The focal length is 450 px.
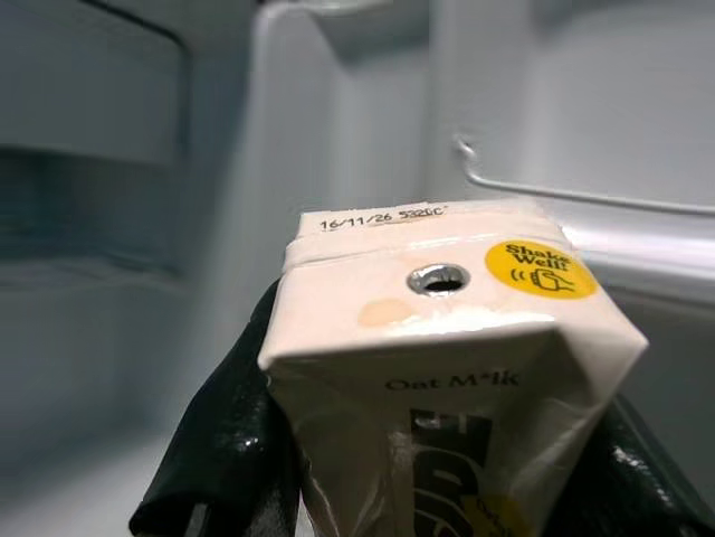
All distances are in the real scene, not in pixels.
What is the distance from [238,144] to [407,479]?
14.16 inches

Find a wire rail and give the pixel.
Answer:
(559, 194)

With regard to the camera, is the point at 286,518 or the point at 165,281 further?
the point at 165,281

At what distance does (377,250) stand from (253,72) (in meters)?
0.340

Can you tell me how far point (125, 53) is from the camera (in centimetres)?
35.1

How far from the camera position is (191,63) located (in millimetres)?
390

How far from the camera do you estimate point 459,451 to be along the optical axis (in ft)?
0.200

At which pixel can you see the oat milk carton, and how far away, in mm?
(447,337), 53 mm

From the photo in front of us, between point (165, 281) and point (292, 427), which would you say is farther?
point (165, 281)

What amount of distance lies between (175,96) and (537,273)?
0.404m

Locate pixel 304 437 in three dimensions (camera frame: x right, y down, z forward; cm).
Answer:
(-0.7, 2.5, 6.4)

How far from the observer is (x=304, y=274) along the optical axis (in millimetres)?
69

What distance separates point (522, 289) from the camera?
0.058 meters

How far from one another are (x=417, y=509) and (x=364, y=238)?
4.2 cm

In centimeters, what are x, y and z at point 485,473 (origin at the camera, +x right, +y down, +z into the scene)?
(1.8, 2.9, 6.2)

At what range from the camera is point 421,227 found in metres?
0.074

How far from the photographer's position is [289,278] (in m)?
0.069

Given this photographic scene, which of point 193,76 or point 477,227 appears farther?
point 193,76

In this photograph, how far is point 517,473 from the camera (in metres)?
0.060
